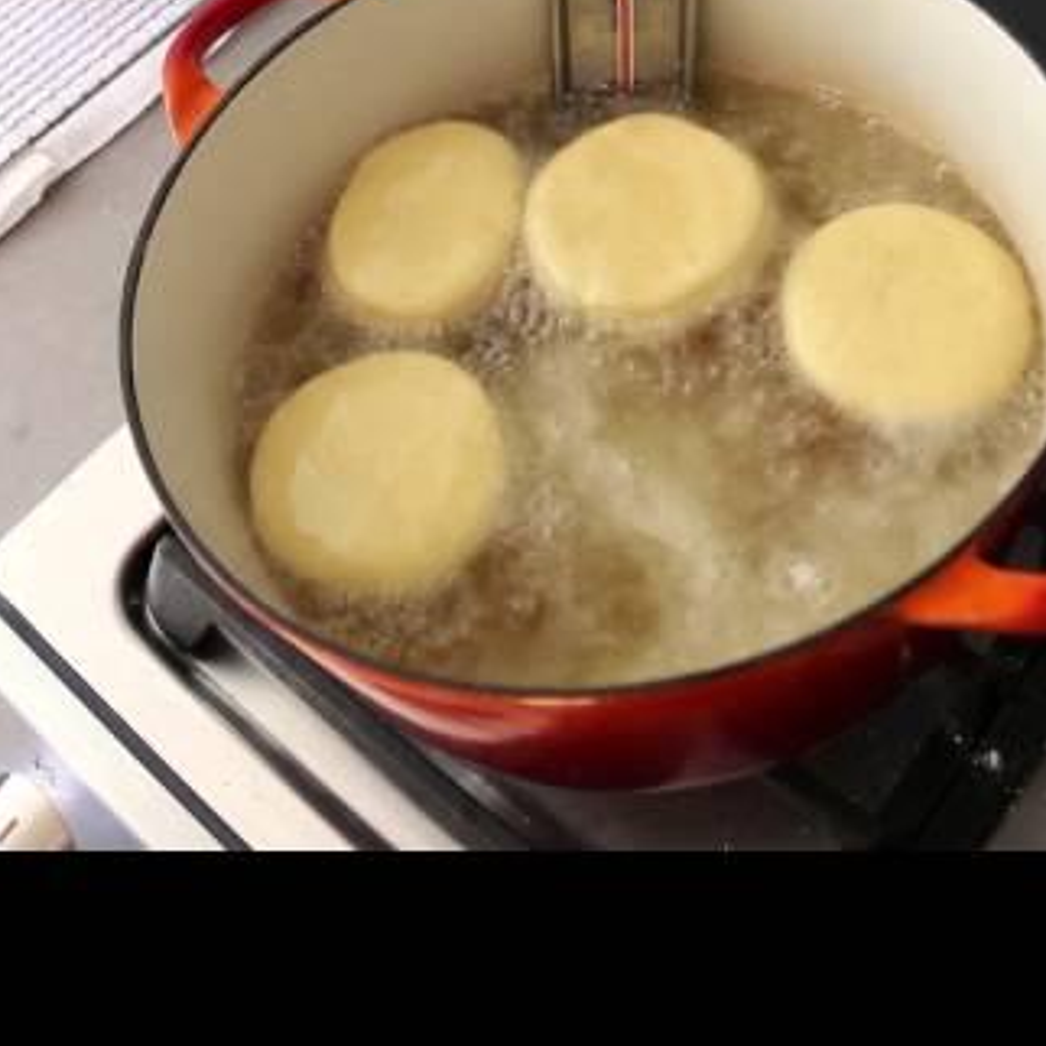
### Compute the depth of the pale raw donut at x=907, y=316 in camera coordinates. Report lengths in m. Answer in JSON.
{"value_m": 0.577}

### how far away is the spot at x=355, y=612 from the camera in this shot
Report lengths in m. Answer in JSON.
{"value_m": 0.553}

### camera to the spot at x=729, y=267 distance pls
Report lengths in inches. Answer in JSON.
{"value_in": 23.9}

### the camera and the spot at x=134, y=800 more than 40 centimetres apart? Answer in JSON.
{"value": true}

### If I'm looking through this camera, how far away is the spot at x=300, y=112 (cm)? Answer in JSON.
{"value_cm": 61.4}

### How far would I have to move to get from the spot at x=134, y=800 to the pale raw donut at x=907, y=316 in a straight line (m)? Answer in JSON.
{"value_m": 0.268}

